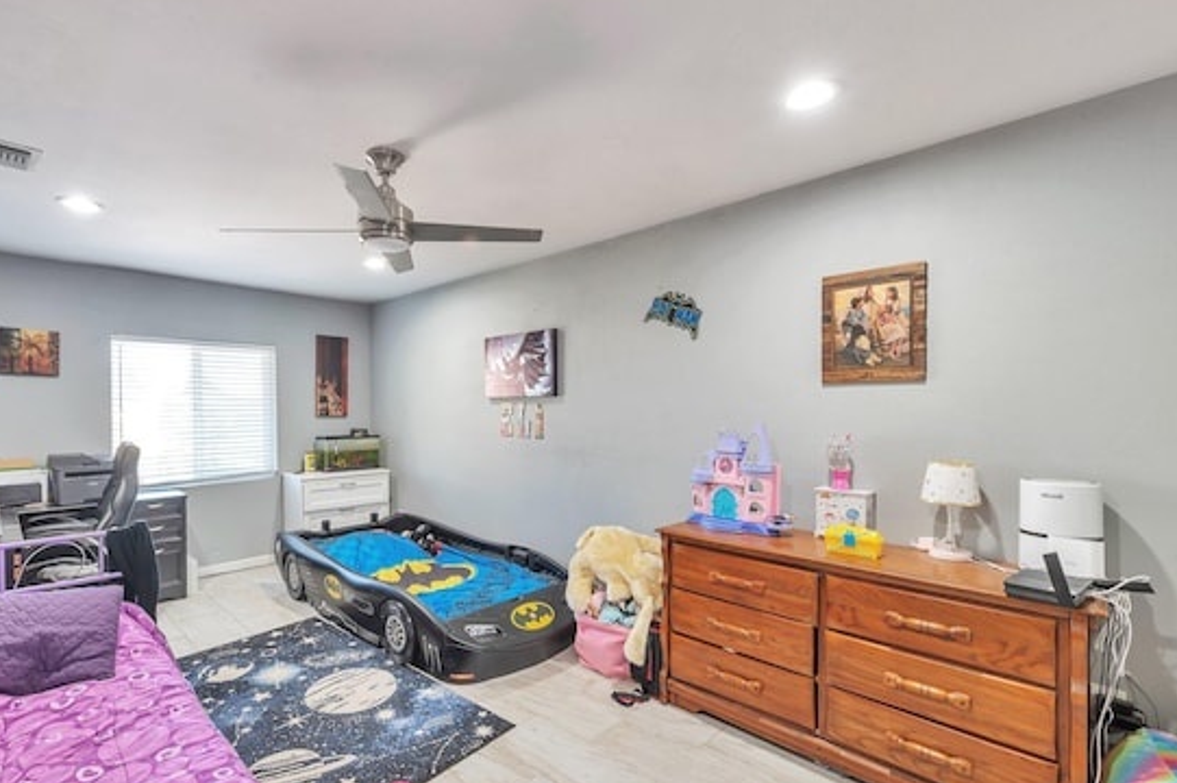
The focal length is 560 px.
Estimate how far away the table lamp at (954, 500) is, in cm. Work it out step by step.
Edges: (952, 462), (945, 559)
True size ≈ 38.5 cm
Size in pixels = √((952 − 945)² + (559 − 462)²) = 97 px
Distance = focal length × true size / size in pixels = 560 × 38.5 / 97 = 222.3 cm
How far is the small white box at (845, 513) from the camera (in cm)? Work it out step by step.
Edges: (814, 510), (876, 510)
True size ≈ 27.8 cm
Size in pixels = 876 − 814 = 62 px
Distance = focal length × true size / size in pixels = 560 × 27.8 / 62 = 251.1 cm
